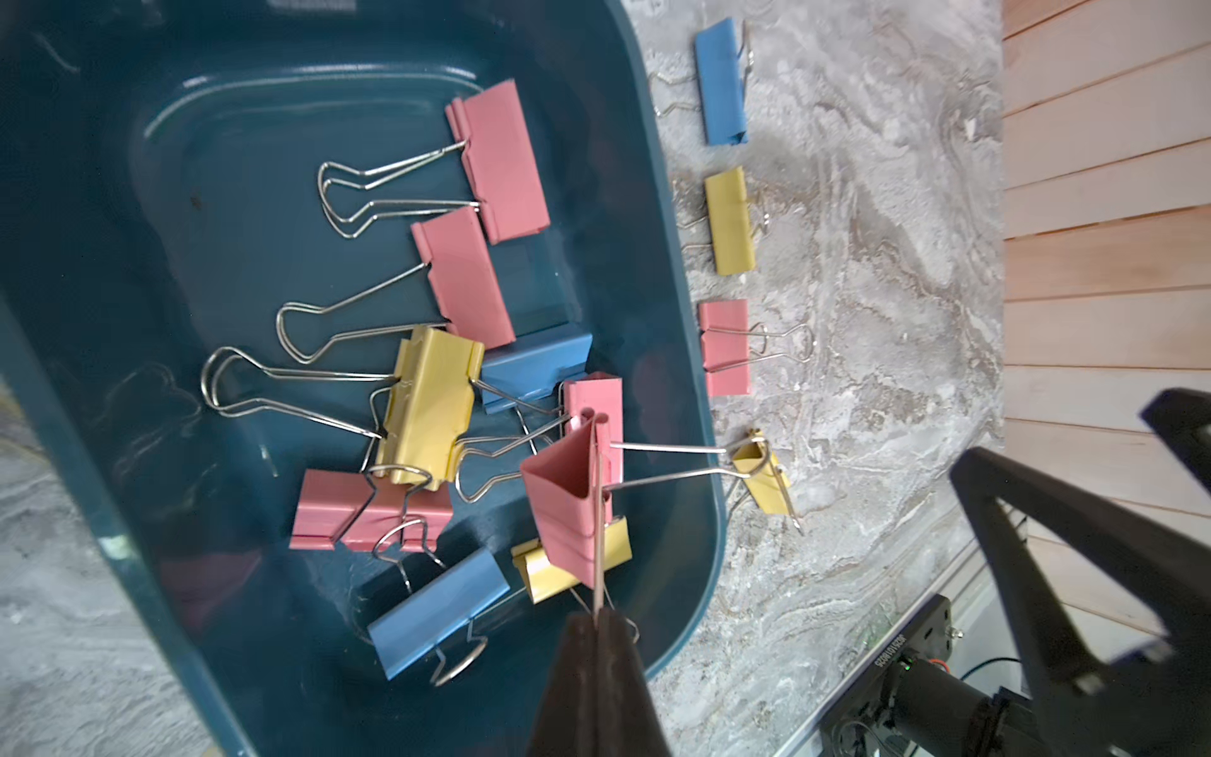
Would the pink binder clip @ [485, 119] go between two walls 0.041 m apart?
yes
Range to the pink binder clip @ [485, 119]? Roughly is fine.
0.16 m.
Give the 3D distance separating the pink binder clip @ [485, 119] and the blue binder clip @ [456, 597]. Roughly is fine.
That's roughly 0.17 m.
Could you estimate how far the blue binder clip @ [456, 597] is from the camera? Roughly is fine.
Looks like 0.17 m.
